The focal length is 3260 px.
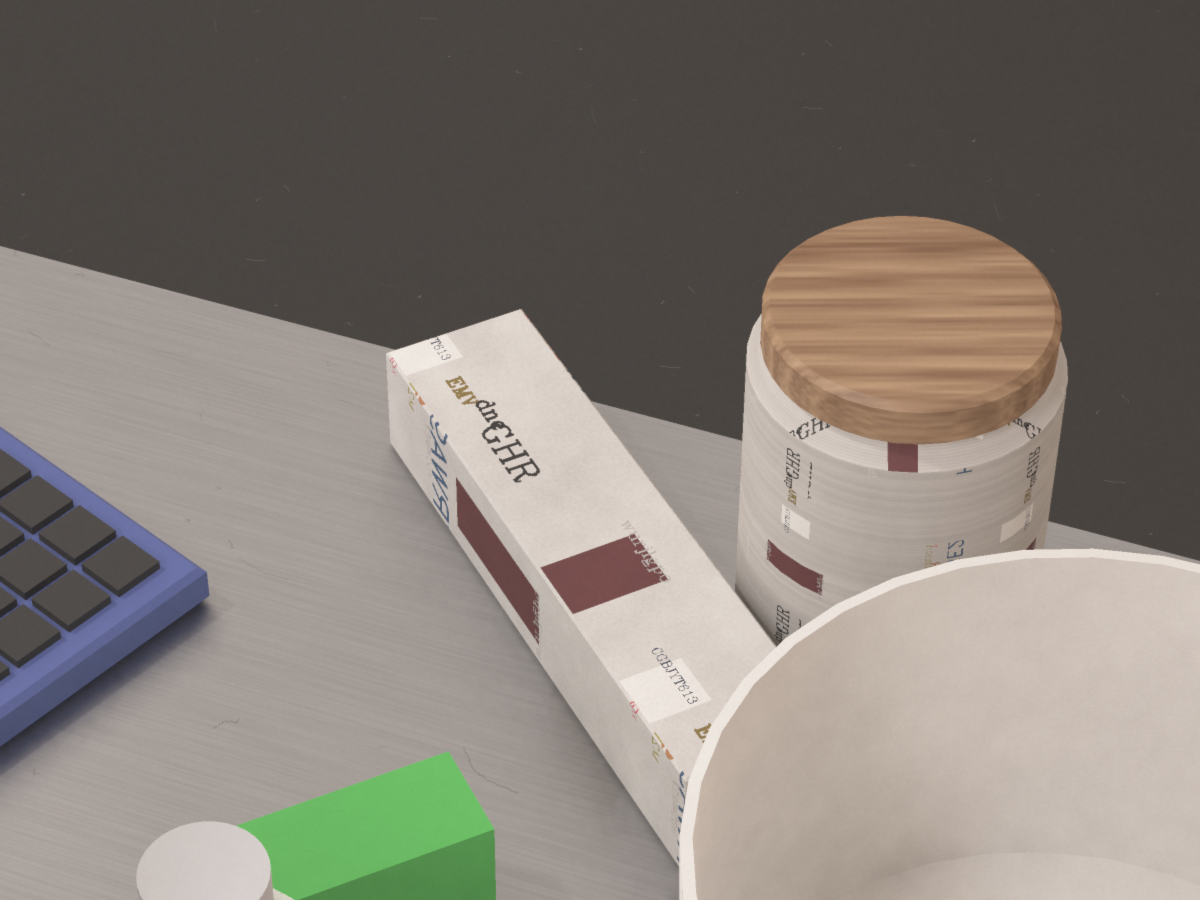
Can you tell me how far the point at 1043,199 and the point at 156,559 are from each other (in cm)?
164.7

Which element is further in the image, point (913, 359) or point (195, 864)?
point (913, 359)

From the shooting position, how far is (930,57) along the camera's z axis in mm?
2646

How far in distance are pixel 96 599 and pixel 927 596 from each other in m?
0.259

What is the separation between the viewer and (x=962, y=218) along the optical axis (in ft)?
8.188

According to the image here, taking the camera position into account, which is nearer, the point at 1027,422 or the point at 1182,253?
the point at 1027,422

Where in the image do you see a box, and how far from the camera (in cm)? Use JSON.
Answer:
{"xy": [576, 550], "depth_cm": 92.4}

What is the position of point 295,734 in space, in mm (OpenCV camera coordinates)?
(-86, 81, 924)

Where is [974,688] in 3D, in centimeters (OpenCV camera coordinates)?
(9.7, 6.2, 84.3)

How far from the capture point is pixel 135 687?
937mm

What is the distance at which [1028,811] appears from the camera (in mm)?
878

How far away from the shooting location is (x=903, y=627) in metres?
0.818

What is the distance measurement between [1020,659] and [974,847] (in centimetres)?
7.2

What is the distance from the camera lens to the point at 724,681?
2.912ft

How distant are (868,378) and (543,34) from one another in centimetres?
184.7

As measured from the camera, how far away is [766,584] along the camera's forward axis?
35.82 inches

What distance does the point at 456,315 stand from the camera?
94.86 inches

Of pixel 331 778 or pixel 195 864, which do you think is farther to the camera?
pixel 331 778
